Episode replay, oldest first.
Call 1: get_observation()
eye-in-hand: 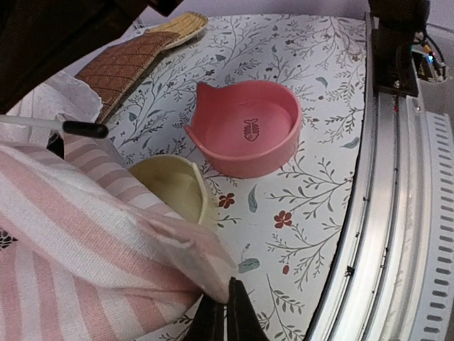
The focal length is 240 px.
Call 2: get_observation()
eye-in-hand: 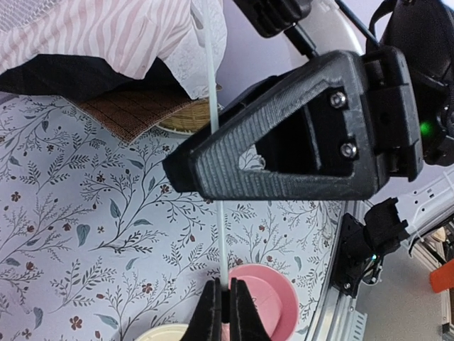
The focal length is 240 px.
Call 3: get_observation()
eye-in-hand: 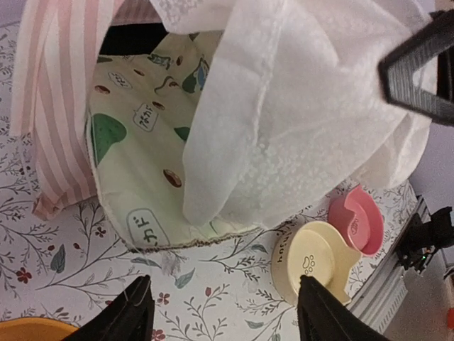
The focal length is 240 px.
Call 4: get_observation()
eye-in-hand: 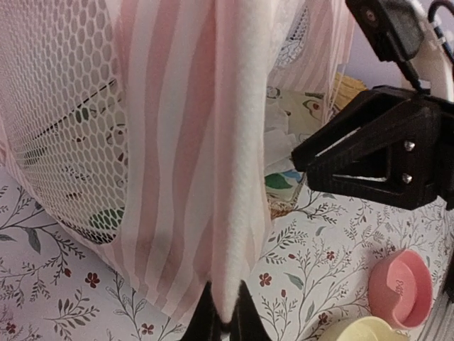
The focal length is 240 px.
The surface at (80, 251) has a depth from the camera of 0.23m.
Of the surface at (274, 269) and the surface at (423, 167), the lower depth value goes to the surface at (423, 167).
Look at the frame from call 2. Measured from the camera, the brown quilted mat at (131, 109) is 0.40m away.
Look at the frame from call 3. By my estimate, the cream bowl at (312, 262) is 0.33m from the camera.
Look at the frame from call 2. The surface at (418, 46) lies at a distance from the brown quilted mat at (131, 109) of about 0.42m.
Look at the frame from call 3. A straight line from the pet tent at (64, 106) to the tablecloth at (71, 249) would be 0.17m long.
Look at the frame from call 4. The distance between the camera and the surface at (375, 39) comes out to 0.11m.
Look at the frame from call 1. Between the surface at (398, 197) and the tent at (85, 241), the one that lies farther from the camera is the surface at (398, 197).
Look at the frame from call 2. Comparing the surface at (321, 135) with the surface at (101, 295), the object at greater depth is the surface at (101, 295).
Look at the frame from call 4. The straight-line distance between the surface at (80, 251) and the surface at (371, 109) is 0.31m.
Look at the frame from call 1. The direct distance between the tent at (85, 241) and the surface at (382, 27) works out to 0.42m.
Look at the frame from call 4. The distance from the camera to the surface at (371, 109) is 0.14m.
